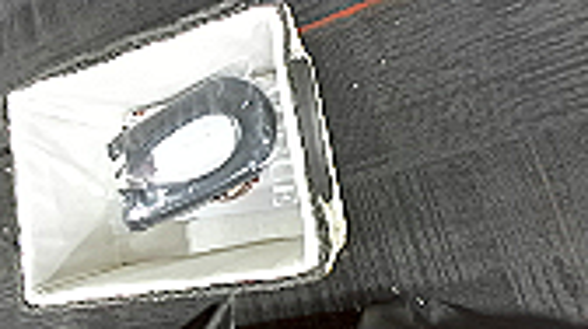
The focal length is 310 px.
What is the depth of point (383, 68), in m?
0.44
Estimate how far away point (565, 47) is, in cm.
37.5
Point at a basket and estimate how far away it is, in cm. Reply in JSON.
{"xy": [75, 148], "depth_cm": 44.7}
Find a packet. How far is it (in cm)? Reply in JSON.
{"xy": [197, 145], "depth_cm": 42.9}
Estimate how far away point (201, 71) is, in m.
0.41
